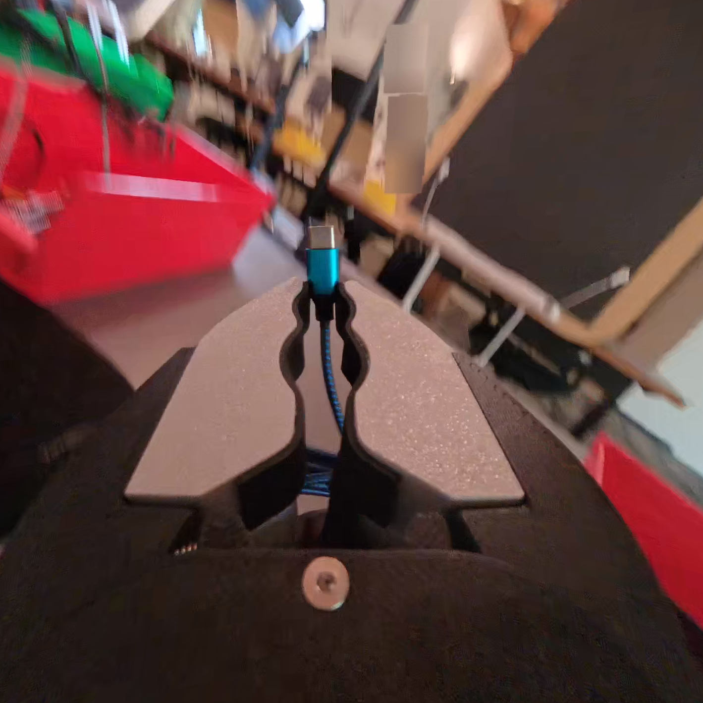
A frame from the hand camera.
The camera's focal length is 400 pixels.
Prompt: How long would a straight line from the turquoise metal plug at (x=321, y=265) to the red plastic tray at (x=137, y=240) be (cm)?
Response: 25.7 centimeters

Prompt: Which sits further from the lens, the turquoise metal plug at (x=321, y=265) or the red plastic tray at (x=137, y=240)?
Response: the red plastic tray

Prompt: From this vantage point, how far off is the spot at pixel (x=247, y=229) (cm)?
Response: 46.5 centimeters

